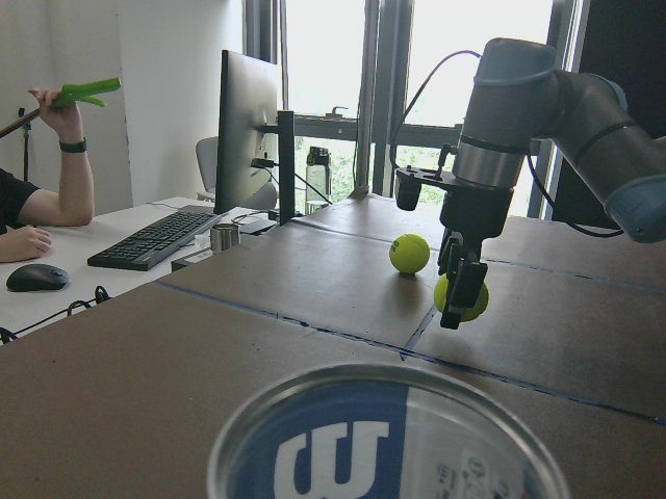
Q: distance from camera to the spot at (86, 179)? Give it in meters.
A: 1.26m.
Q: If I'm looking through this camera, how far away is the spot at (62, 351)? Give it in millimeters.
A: 534mm.
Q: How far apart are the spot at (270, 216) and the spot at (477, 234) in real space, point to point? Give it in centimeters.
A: 97cm.
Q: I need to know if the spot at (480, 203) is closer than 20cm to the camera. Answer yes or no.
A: No.
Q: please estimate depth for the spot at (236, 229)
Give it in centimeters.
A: 95cm.
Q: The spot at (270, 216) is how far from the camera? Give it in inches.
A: 56in.
